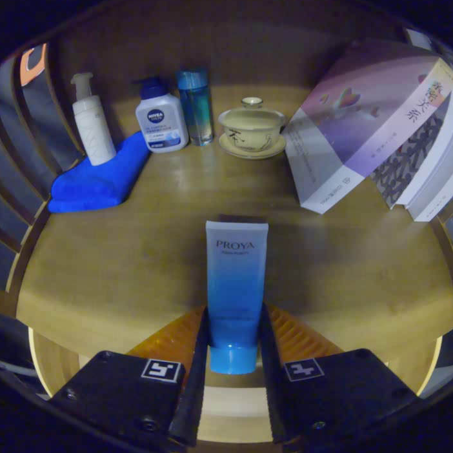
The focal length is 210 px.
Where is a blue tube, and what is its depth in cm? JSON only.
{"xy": [235, 240], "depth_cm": 11.2}
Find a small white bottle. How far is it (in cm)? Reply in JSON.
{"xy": [158, 111], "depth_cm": 21.4}
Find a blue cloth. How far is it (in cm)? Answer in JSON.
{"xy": [90, 188], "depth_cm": 20.6}
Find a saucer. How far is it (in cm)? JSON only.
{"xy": [224, 141], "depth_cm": 24.6}
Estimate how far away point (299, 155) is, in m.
0.202
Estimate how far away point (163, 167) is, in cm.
25.3
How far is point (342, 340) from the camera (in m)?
0.115
